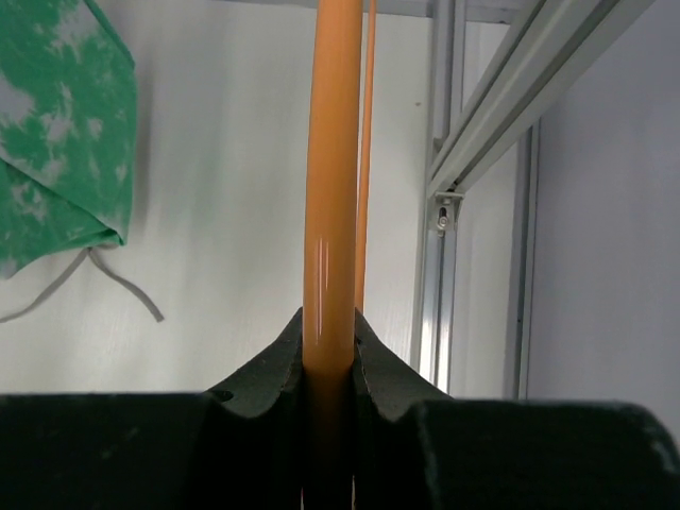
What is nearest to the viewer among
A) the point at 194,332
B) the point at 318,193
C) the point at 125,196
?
the point at 318,193

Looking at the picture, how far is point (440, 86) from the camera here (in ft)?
1.828

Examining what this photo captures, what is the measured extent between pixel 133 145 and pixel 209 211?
131 millimetres

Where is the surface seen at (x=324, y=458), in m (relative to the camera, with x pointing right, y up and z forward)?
(-0.003, -0.044, 0.091)

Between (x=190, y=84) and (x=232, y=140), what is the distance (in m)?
0.107

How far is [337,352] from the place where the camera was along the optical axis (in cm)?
9.1

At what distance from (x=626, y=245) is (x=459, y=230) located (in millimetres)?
206

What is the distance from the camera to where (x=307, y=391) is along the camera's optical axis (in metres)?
0.093

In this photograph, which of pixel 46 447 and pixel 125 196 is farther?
pixel 125 196

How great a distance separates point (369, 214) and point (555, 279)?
0.823 ft

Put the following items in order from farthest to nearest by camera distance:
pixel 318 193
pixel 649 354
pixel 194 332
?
1. pixel 194 332
2. pixel 649 354
3. pixel 318 193

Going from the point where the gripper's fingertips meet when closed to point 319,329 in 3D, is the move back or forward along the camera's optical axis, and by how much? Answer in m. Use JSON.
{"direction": "back", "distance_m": 0.058}

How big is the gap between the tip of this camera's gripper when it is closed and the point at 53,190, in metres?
0.309

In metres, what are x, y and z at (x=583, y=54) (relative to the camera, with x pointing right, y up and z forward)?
(0.129, 0.108, 0.218)

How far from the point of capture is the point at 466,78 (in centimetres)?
57.9

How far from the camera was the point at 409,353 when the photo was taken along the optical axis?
545 millimetres

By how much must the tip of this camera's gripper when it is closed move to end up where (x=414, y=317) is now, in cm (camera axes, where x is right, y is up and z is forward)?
(10.2, -5.7, 40.0)

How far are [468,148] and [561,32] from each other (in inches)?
6.24

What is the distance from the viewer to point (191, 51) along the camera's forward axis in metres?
0.604

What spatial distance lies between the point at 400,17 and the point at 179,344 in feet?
1.836

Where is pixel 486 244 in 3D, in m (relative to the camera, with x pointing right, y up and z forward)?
(0.197, 0.018, 0.560)

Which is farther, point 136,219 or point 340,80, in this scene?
point 136,219

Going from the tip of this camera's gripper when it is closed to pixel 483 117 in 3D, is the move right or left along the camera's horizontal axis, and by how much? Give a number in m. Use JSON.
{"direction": "right", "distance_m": 0.112}

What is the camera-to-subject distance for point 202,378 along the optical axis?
1.789ft

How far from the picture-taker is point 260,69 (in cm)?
59.8

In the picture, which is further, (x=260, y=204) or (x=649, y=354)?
(x=260, y=204)

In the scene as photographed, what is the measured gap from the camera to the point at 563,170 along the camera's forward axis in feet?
1.734
